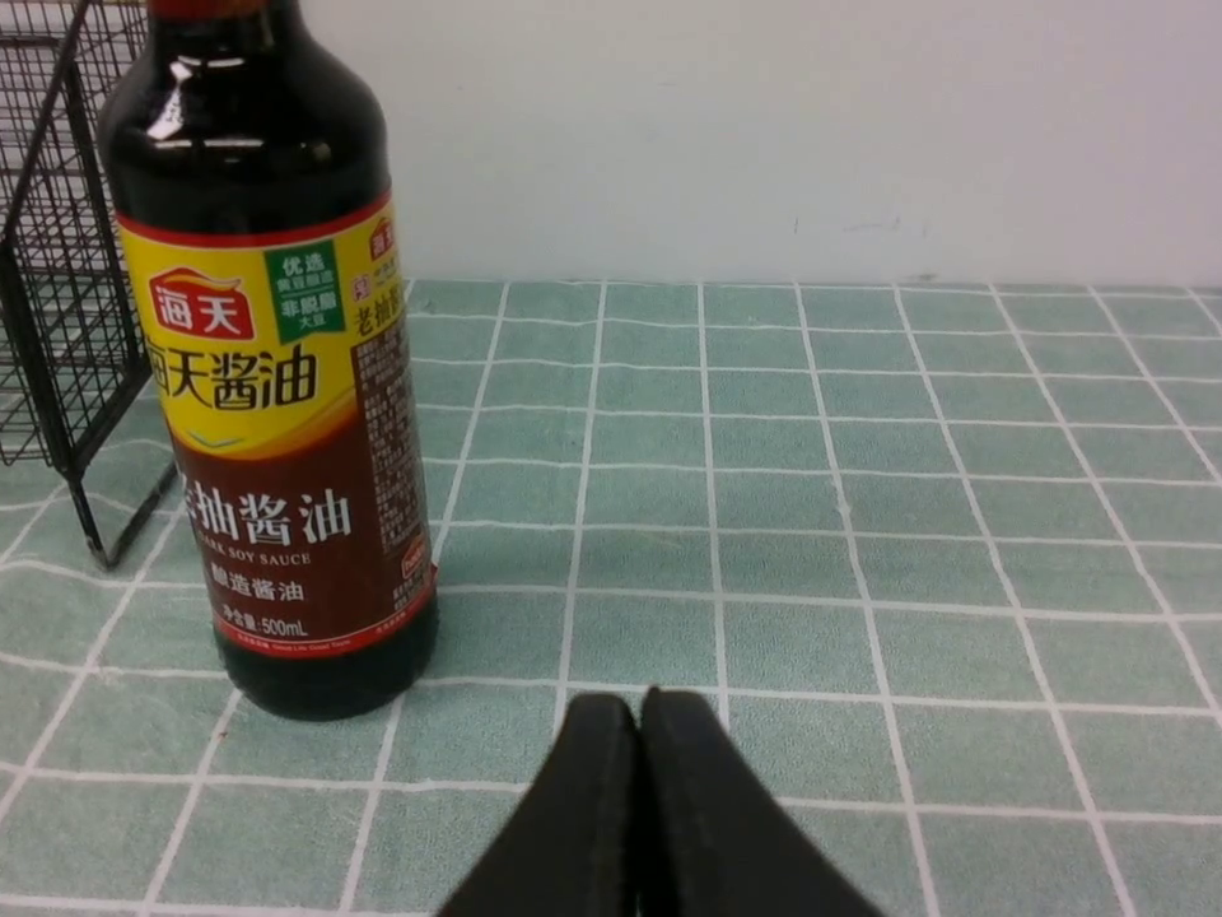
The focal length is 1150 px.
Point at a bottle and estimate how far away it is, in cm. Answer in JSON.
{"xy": [245, 135], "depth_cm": 22.5}
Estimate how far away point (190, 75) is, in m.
0.224
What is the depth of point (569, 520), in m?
0.408
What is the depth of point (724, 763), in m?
0.089
